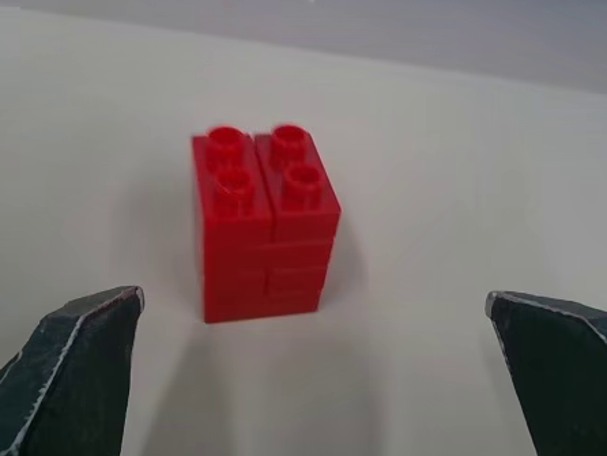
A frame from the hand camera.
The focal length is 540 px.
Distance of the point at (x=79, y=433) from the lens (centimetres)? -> roughly 6.6 centimetres
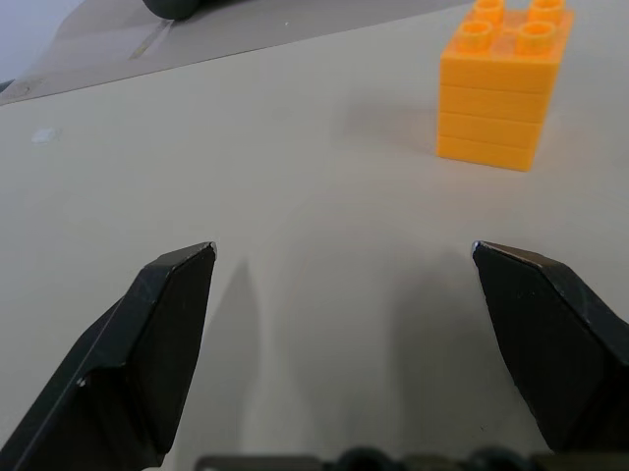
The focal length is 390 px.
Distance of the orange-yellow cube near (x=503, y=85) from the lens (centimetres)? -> roughly 11.5 centimetres
